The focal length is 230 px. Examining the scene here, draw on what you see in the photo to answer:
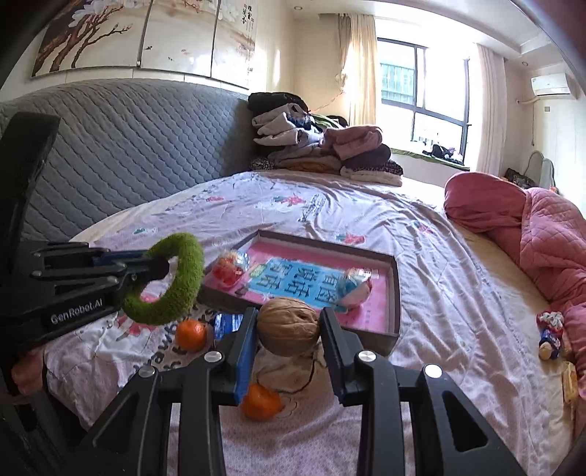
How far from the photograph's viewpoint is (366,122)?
2194 millimetres

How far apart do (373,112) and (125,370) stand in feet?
9.454

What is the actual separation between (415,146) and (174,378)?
11.152 feet

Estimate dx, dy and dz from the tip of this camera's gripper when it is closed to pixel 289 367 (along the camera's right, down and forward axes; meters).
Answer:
(-0.002, 0.070, 0.068)

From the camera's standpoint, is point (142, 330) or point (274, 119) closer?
point (142, 330)

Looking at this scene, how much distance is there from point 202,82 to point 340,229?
1.409m

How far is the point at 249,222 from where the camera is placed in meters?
0.593

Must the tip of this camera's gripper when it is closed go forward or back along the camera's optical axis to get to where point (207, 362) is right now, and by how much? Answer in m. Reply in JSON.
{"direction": "back", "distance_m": 0.060}

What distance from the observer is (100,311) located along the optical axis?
85 millimetres

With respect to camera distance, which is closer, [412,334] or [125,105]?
[412,334]

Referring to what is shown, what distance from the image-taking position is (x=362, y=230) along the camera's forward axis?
1.913 feet

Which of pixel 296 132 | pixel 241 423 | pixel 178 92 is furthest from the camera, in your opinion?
pixel 296 132

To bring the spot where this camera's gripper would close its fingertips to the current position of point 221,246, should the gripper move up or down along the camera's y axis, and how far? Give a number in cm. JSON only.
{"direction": "up", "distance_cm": 5.7}

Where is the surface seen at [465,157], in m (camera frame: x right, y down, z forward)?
(2.640, -1.485, 2.385)

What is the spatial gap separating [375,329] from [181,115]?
1.143 metres

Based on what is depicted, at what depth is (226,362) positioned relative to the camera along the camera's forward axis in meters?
0.072

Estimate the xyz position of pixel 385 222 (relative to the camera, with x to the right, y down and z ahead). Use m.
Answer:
(0.286, -0.103, 0.631)

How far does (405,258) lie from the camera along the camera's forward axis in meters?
0.470

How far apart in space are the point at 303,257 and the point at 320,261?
36mm

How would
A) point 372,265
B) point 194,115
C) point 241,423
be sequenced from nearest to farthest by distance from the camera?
point 241,423 → point 372,265 → point 194,115

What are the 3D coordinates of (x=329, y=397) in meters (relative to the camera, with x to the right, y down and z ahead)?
(0.041, 0.148, 0.199)

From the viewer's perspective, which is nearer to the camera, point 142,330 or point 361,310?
point 142,330

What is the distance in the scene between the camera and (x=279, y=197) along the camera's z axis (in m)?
0.782

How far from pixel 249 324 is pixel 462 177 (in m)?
1.000

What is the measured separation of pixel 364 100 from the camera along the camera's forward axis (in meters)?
2.074

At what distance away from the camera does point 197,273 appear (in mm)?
136

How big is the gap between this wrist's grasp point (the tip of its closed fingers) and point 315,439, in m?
0.142
